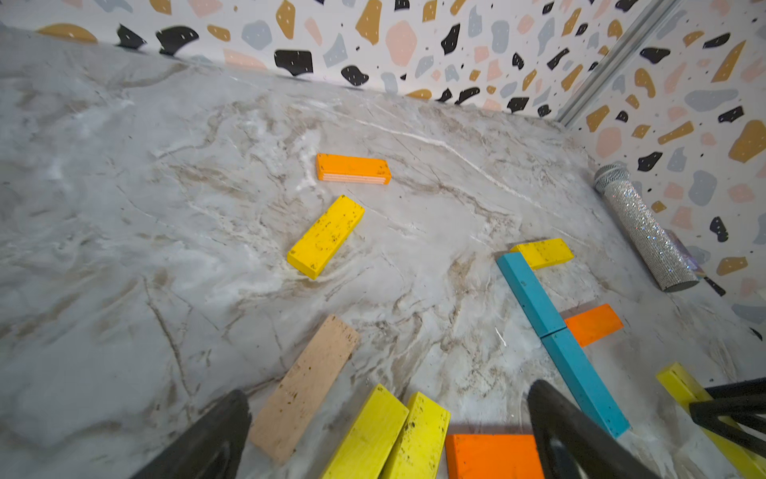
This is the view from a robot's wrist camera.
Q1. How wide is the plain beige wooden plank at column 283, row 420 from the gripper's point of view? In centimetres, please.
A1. 3.0 centimetres

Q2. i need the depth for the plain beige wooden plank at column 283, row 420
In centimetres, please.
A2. 16.7 centimetres from the camera.

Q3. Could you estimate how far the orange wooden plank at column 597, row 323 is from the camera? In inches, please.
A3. About 11.7 inches from the camera.

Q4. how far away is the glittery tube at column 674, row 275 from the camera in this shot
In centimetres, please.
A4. I'd say 38.2 centimetres.

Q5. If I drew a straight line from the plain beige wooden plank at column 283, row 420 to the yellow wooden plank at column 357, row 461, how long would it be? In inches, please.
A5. The distance is about 2.1 inches.

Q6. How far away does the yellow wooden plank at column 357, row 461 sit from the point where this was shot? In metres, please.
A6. Close to 0.167 metres.

